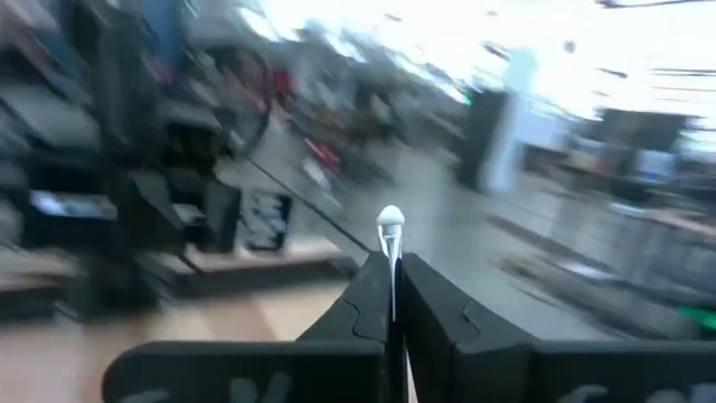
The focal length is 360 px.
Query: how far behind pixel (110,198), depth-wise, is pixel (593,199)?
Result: 313 centimetres
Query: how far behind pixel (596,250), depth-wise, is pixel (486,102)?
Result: 105 centimetres
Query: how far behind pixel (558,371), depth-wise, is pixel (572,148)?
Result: 367 centimetres
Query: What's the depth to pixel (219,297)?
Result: 53 centimetres
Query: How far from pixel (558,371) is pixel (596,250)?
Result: 381 centimetres
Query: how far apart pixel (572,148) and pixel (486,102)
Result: 108 centimetres
